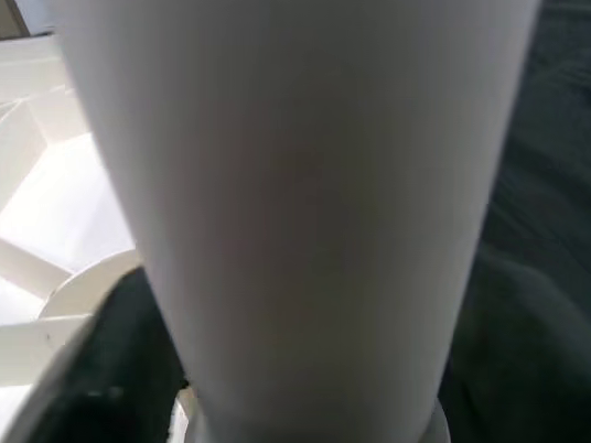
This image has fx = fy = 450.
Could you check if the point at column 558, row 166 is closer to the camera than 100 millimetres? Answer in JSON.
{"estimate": false}
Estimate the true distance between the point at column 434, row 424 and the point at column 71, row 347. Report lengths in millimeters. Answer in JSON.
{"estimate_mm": 56}
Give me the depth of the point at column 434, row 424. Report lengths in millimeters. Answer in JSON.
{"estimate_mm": 71}
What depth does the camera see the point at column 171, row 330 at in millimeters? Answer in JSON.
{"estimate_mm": 63}
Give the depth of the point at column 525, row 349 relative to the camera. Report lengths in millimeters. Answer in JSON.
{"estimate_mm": 62}
